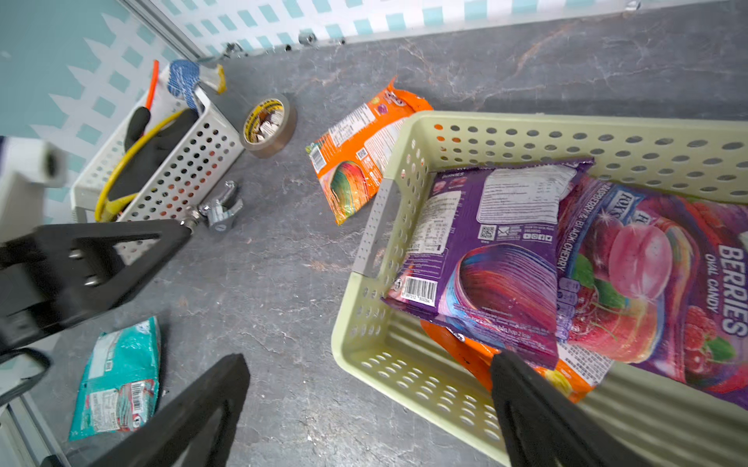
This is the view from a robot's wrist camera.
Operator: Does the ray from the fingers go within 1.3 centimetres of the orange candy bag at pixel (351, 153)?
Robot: Nope.
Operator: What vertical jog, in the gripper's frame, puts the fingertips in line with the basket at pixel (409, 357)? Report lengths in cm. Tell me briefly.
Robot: Move 13.0 centimetres down.
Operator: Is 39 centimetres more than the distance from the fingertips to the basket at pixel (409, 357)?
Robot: Yep.
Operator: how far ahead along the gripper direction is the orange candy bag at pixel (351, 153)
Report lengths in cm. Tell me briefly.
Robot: The orange candy bag at pixel (351, 153) is 25.8 centimetres ahead.
